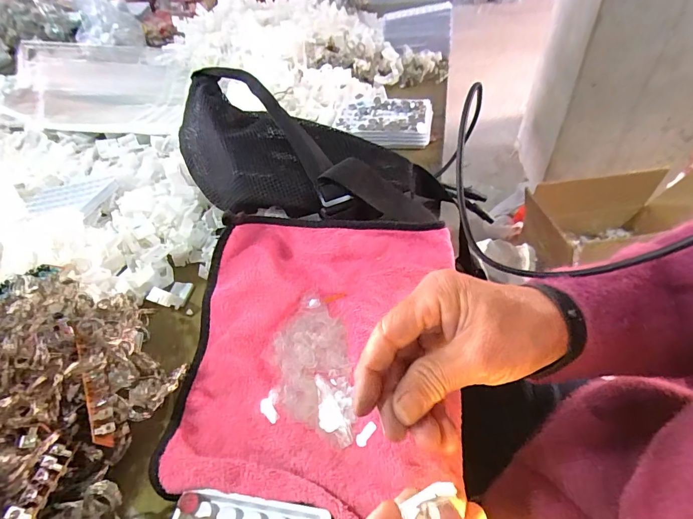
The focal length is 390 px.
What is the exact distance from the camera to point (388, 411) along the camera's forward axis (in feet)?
0.735

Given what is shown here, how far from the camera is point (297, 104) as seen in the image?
0.594 meters

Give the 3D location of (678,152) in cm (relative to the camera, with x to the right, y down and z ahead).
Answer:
(113.2, -36.7, 133.1)

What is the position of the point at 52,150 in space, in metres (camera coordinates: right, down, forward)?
(-0.431, -0.161, 0.572)

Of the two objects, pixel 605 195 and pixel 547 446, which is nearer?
pixel 547 446

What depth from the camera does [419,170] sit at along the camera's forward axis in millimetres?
417

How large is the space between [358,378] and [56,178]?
0.485 meters

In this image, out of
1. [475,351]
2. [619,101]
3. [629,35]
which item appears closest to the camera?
[475,351]

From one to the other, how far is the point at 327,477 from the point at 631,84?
1.509 meters

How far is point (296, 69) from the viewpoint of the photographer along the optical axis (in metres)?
0.627

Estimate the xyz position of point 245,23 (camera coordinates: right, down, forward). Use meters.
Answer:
(-0.186, -0.436, 0.719)

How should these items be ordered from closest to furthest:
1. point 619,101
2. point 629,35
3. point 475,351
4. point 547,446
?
point 475,351, point 547,446, point 629,35, point 619,101

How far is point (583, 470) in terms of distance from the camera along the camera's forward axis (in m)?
0.315

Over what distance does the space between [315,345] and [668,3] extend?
141.0 cm

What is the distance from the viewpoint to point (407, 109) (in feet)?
1.831

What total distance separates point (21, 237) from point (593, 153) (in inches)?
63.24

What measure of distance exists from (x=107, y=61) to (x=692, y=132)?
1.674 m

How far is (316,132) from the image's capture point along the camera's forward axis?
16.26 inches

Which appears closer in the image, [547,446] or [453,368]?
[453,368]

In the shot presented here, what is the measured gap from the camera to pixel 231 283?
345mm

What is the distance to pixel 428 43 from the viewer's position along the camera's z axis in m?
0.741

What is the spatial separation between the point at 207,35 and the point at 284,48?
0.171 m

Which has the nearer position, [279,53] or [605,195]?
[279,53]
